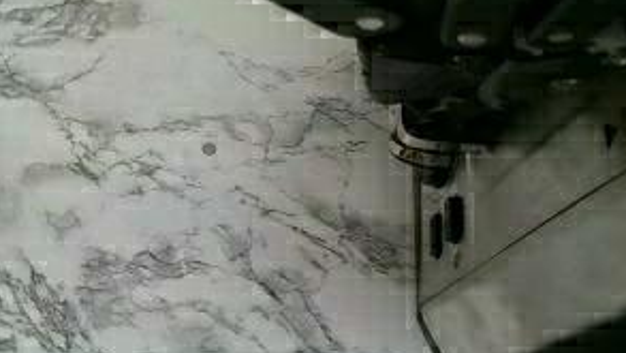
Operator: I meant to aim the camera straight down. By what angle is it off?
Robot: ~27°
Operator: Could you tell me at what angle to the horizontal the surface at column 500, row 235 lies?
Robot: ~88°
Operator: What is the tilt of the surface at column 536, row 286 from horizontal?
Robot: ~87°
